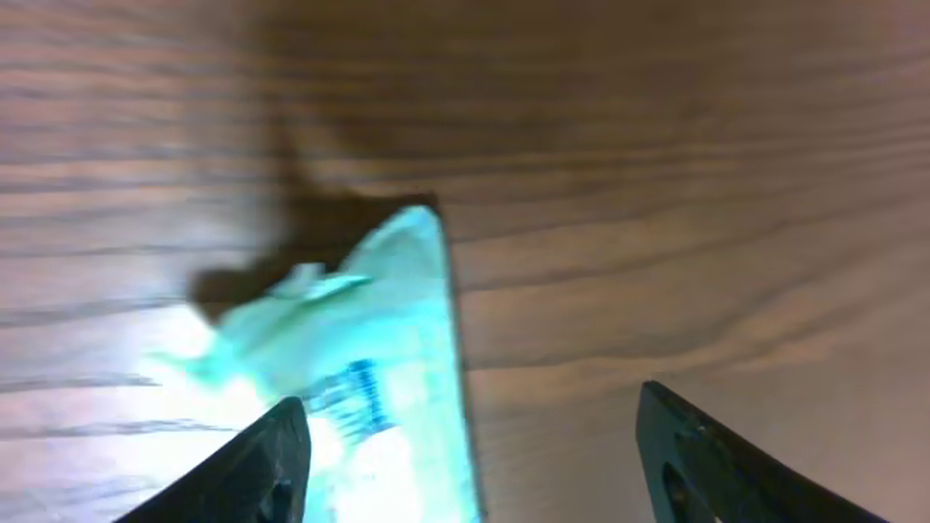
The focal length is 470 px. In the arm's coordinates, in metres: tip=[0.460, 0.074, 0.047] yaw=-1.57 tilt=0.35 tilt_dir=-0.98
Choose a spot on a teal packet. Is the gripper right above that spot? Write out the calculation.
Teal packet: pixel (340, 342)
Going straight down, the gripper lands at: (415, 343)
Error right in the picture ≈ -0.021 m
Error up in the picture ≈ 0.003 m
Picture right, in the arm's axes = (cos(yaw), sin(yaw)) = (cos(-1.57), sin(-1.57)) = (0.001, -1.000)
Picture up, in the arm's axes = (-sin(yaw), cos(yaw)) = (1.000, 0.001)
Move = error right × picture right + error up × picture up = -0.021 × (0.001, -1.000) + 0.003 × (1.000, 0.001) = (0.003, 0.021) m
Goal = tip + move = (0.460, 0.074) + (0.003, 0.021) = (0.463, 0.095) m
Length of the move = √(0.003² + 0.021²) = 0.021 m
Lined up (within 0.02 m)? 0.021 ≥ 0.02, so no
